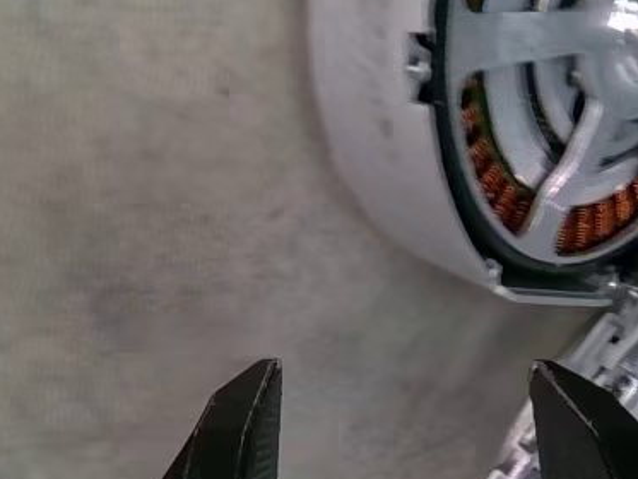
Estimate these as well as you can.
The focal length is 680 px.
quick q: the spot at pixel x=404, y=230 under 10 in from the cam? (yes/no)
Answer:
yes
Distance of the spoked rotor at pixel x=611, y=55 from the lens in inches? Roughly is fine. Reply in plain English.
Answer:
The distance from the camera to the spoked rotor at pixel x=611, y=55 is 4 in.
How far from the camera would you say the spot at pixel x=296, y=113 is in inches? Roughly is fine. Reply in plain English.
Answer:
In this image, the depth of the spot at pixel x=296, y=113 is roughly 4 in.
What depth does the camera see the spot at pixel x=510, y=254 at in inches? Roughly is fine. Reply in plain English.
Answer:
Seen from the camera, the spot at pixel x=510, y=254 lies at a depth of 5 in.
